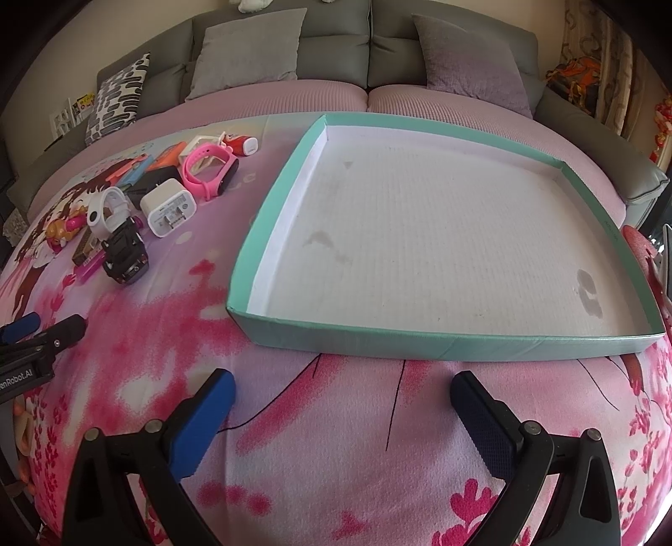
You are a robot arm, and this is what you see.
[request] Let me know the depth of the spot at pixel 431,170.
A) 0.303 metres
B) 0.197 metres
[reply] B
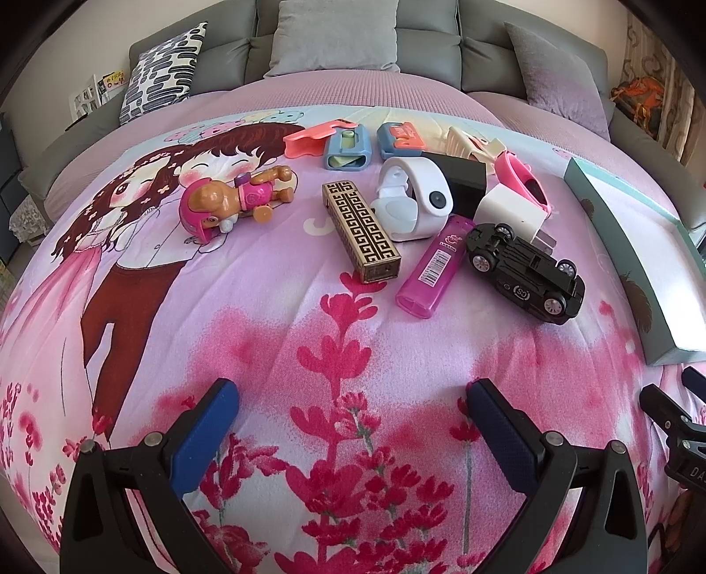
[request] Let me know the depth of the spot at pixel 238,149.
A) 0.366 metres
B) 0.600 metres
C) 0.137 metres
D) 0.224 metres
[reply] D
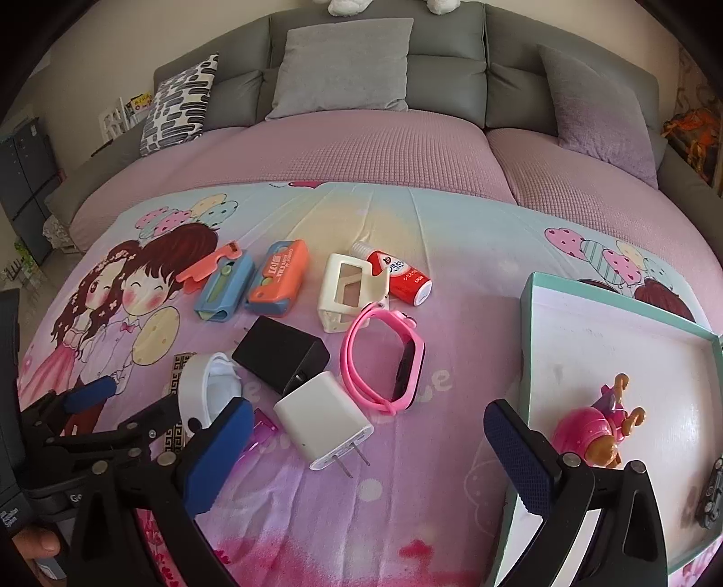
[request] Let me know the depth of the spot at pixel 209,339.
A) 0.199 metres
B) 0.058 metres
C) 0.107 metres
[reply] A
